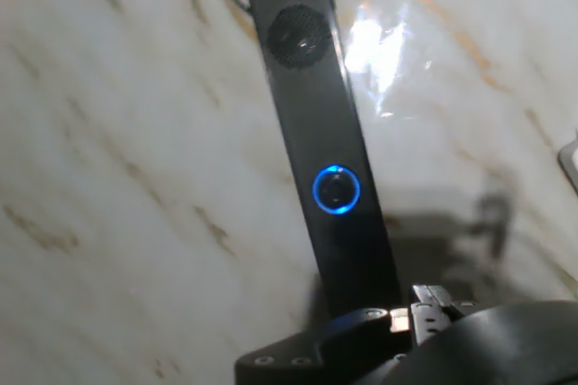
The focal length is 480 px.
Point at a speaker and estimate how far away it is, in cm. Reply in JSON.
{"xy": [295, 25], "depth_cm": 35.4}
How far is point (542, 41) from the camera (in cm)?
40.1
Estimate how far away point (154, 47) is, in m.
0.416
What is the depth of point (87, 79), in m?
0.422
